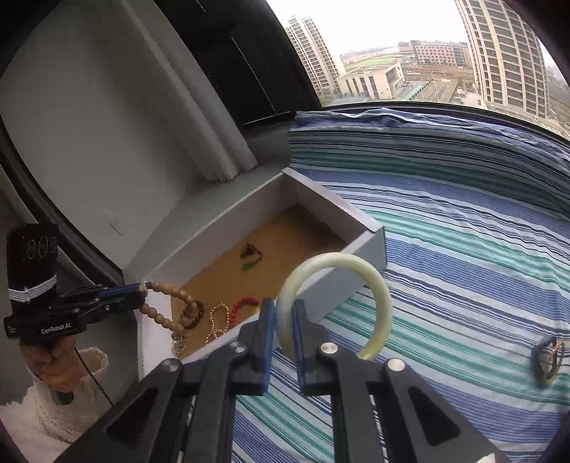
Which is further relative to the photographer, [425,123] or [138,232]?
[138,232]

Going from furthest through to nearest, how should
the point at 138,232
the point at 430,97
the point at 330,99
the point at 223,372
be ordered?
the point at 138,232
the point at 330,99
the point at 430,97
the point at 223,372

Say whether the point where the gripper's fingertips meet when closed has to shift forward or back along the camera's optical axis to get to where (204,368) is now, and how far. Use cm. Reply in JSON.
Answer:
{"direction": "back", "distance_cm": 6.4}

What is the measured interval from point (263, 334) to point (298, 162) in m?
0.686

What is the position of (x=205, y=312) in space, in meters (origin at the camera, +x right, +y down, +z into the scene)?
(-0.173, 0.151, 0.458)

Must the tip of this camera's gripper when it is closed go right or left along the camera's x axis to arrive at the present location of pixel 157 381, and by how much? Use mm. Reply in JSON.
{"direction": "left", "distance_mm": 42}

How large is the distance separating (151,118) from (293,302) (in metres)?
1.117

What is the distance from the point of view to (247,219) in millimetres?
539

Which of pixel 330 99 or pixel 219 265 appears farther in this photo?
pixel 330 99

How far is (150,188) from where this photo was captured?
35.60 inches

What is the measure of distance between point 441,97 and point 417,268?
1.644ft

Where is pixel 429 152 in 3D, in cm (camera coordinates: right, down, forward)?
(34.4, -21.8, 39.1)

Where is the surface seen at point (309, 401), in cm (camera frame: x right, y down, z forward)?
(3.9, 22.9, 25.9)

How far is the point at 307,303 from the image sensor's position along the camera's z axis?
0.298 meters

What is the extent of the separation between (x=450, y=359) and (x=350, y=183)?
18.19 inches

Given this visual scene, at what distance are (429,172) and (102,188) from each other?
48.11 inches

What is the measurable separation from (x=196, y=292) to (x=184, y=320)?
0.079 meters

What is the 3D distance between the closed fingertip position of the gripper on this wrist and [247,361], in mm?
58

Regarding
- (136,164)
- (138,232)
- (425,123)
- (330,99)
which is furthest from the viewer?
(138,232)

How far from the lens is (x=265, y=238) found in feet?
1.735

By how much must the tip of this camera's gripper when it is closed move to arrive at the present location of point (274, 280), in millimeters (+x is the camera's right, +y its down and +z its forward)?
(-16, 33, 305)

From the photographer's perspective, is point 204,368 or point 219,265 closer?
point 204,368

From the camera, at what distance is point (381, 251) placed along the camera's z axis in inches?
12.30

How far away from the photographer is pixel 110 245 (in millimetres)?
824

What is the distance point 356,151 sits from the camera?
20.98 inches

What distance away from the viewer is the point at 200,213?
817 mm

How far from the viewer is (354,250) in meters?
0.281
